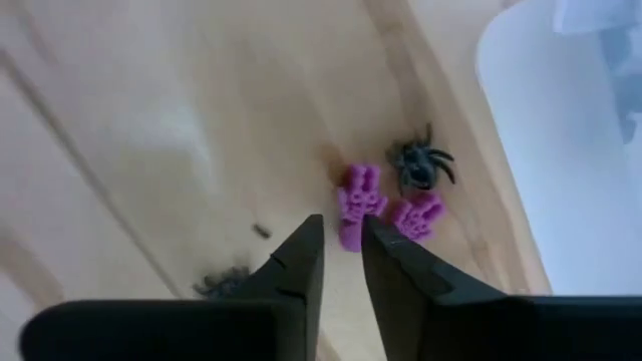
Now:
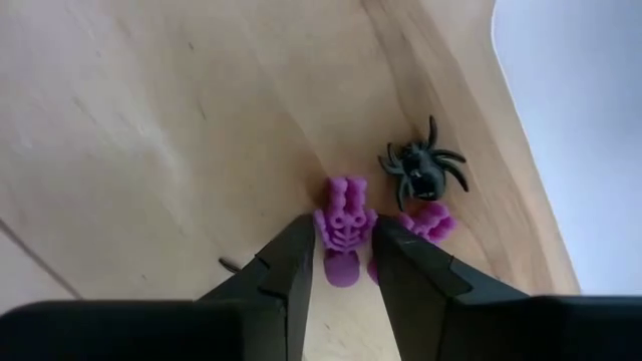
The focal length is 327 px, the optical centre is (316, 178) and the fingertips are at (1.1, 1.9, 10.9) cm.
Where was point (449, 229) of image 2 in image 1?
[439, 213]
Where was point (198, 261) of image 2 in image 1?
[237, 226]
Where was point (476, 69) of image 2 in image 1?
[464, 89]
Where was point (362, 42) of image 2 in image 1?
[377, 61]
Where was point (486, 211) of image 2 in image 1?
[469, 201]
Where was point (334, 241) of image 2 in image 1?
[352, 213]
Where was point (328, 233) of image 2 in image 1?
[348, 206]
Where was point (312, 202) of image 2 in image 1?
[332, 184]
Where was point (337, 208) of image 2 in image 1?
[356, 187]
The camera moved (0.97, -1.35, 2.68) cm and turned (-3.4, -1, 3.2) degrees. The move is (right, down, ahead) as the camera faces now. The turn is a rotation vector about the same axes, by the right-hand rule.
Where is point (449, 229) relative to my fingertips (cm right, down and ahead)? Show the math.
Match in image 1: (439, 213)
Lens distortion: small
Corrected for the turn = (439, 213) rotated by (3.4, 1, -3.2) degrees = (446, 187)
Parallax in y = 187 - 229 = -42 px
Pixels from centre = 187 - 178 = 9 px
Depth = (focal length · move down - pixels from centre · move ahead) / parallax = (327 · (-1.35) - 9 · 2.68) / (-42) = (-441.45 - 24.12) / (-42) = -465.57 / (-42) = 11.1 cm
Right of the camera = (x - centre x) · depth / focal length = (449 - 316) · 11.1 / 327 = 4.5 cm
Down from the camera = (y - centre y) · depth / focal length = (229 - 178) · 11.1 / 327 = 1.7 cm
Offset = (right, down, depth) - fingertips = (4.5, 1.7, 11.1) - (1.1, 1.9, 10.9) = (3.4, -0.2, 0.2) cm
Is that point where the fingertips would close? maybe
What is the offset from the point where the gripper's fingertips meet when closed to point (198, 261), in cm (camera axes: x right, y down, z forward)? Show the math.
Match in image 1: (237, 226)
Lens distortion: small
Corrected for the turn = (237, 226) rotated by (3.4, 1, -3.2) degrees = (246, 210)
Parallax in y = 210 - 261 = -51 px
Pixels from centre = 210 - 178 = 32 px
Depth = (focal length · move down - pixels from centre · move ahead) / parallax = (327 · (-1.35) - 32 · 2.68) / (-51) = (-441.45 - 85.76) / (-51) = -527.21 / (-51) = 10.3 cm
Right of the camera = (x - centre x) · depth / focal length = (198 - 316) · 10.3 / 327 = -3.7 cm
Down from the camera = (y - centre y) · depth / focal length = (261 - 178) · 10.3 / 327 = 2.6 cm
Offset = (right, down, depth) - fingertips = (-3.7, 2.6, 10.3) - (1.1, 1.9, 10.9) = (-4.8, 0.7, -0.6) cm
Is that point where the fingertips would close? maybe
